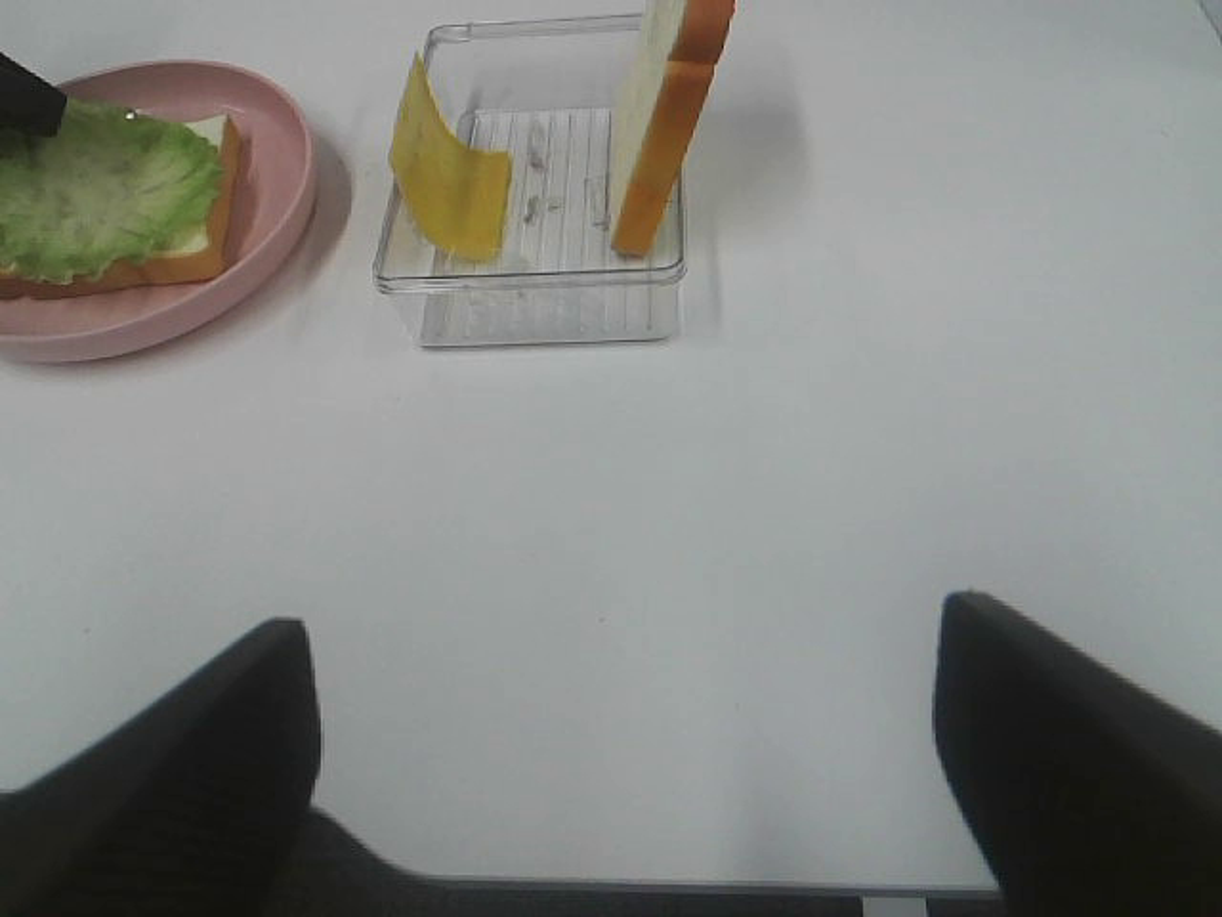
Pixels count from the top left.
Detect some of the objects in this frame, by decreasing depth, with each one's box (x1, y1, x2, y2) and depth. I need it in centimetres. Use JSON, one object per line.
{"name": "clear plastic basket", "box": [374, 15, 685, 348], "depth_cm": 53.6}
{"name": "pink plate", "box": [0, 61, 315, 363], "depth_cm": 50.3}
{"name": "green lettuce leaf", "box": [0, 99, 223, 283], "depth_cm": 48.7}
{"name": "yellow cheese slice", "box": [390, 55, 512, 262], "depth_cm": 48.6}
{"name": "bread slice", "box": [0, 115, 241, 298], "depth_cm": 45.5}
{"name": "bread slice", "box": [609, 0, 735, 256], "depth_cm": 38.1}

